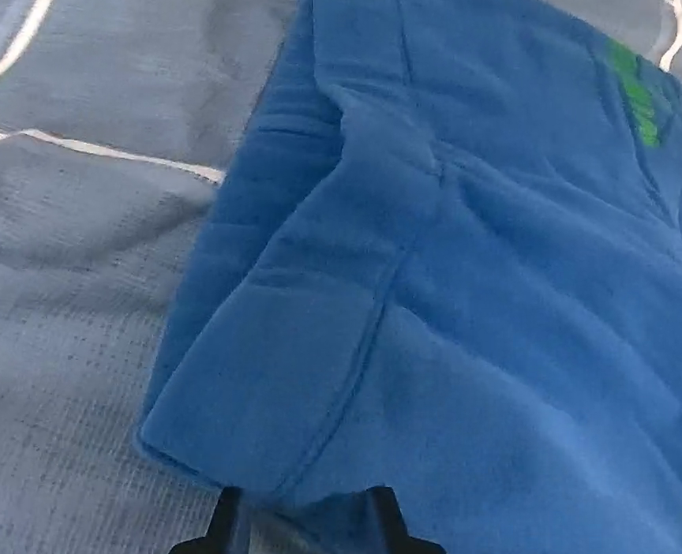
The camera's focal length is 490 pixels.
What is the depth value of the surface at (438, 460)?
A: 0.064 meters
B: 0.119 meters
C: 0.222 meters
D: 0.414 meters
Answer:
B: 0.119 meters
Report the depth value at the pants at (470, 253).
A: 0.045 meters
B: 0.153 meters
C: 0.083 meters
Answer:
B: 0.153 meters
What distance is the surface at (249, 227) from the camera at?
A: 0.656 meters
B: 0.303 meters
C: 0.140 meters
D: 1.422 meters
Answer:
C: 0.140 meters
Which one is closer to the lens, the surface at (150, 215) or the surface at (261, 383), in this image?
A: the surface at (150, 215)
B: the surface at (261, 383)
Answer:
B: the surface at (261, 383)
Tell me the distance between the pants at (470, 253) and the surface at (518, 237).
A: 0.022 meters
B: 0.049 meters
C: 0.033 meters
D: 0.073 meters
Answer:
A: 0.022 meters
